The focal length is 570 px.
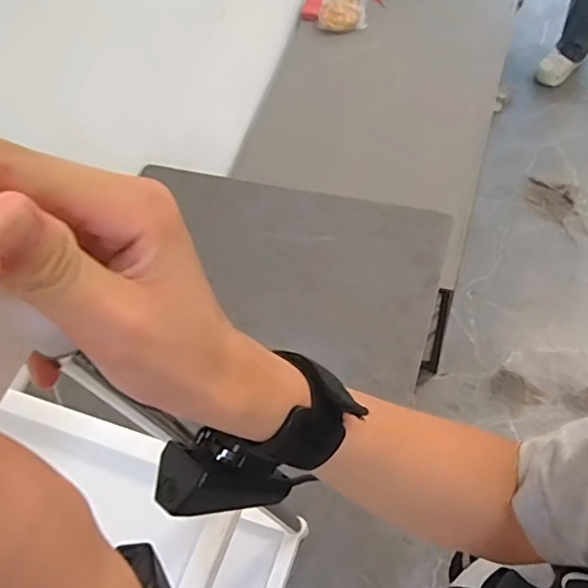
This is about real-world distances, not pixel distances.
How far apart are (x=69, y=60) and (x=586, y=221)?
5.021 feet

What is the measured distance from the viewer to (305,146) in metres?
1.709

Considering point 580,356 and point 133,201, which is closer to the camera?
point 133,201

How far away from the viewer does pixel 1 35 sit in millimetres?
1515

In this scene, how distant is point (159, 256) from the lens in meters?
0.197

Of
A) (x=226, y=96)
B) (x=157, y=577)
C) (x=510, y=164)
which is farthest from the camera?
(x=510, y=164)

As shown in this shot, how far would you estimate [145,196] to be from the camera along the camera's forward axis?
0.644ft

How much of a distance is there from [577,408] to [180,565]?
1335 mm

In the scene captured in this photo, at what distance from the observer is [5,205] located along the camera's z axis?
0.148 meters

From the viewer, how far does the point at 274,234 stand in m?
0.972

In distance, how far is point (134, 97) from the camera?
1.604 metres

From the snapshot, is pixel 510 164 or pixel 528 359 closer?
pixel 528 359

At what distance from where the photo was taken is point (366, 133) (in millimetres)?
1760

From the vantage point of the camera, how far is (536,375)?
1.530 meters

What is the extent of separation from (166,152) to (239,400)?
153.7cm

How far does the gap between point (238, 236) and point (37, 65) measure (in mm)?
930

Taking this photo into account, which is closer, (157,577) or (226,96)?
(157,577)

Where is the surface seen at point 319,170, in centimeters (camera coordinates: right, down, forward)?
(8.2, -35.7, 173.9)

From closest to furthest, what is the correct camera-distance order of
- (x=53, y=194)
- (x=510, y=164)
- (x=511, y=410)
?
(x=53, y=194) < (x=511, y=410) < (x=510, y=164)

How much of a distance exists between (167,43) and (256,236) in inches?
32.74

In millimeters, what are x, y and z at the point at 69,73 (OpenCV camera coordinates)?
(-558, -545, 1564)

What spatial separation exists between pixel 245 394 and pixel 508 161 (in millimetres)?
1878

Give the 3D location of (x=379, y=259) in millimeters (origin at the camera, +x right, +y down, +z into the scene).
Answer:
(143, -55, 945)
